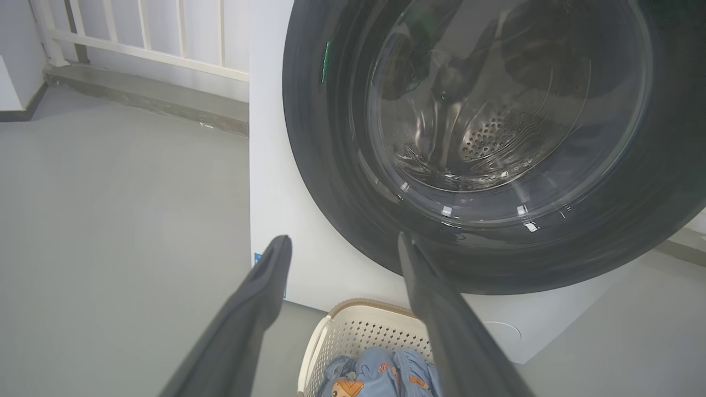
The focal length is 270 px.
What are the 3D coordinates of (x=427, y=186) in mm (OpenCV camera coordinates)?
(110, -39, 405)

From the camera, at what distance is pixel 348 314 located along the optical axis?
46.6 centimetres

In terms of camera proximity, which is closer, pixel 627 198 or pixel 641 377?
pixel 627 198

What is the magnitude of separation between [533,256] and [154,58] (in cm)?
170.7

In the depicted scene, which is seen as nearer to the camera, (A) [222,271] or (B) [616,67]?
(B) [616,67]

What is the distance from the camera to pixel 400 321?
0.475 m

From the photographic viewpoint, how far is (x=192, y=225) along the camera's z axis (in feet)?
2.435

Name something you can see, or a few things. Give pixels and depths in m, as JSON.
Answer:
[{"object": "washing machine door", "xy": [331, 165], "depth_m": 0.358}]

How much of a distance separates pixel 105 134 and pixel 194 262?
87.9 cm

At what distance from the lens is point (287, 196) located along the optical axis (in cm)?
42.5

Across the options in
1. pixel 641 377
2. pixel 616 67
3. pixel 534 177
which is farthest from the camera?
pixel 641 377

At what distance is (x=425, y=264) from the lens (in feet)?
0.289

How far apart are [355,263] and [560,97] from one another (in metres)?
0.372

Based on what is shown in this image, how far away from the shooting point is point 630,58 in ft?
0.840

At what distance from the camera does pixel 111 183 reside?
0.817 m

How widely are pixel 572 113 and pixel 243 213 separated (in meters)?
0.802

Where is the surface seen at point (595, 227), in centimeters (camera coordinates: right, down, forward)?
(30.0, 1.9, 32.8)

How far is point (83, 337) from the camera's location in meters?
0.454
